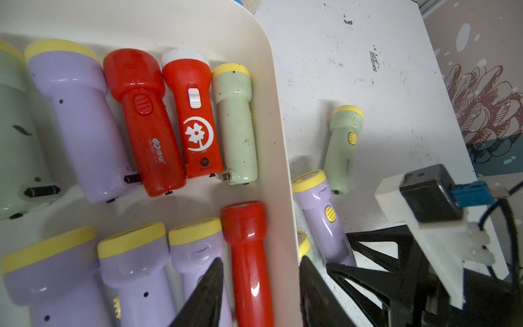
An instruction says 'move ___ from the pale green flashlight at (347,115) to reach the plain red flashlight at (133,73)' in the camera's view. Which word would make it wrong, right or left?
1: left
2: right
2
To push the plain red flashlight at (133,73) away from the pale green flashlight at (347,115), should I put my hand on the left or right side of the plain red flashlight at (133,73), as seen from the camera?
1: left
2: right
2
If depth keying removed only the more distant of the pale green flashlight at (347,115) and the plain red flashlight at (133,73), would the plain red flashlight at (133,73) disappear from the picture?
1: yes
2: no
2
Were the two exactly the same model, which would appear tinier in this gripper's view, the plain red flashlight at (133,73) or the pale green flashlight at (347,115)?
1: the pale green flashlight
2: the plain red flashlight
1
